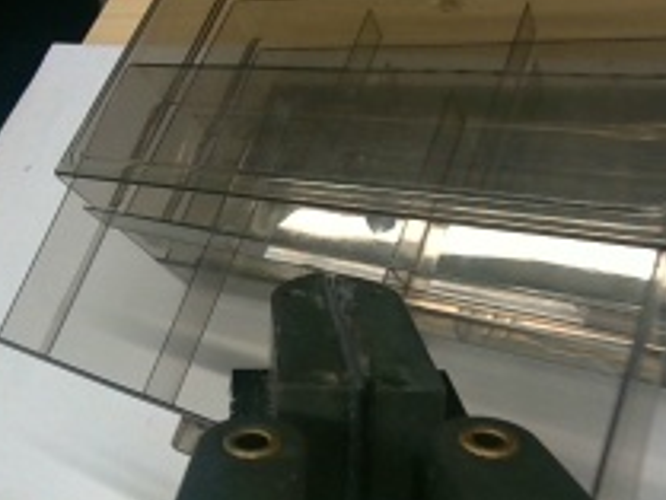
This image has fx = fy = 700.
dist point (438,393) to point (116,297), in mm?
334
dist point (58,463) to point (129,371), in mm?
60
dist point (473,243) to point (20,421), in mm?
278
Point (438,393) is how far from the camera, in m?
0.079
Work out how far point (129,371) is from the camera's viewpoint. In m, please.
0.354
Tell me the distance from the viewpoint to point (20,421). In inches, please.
14.4
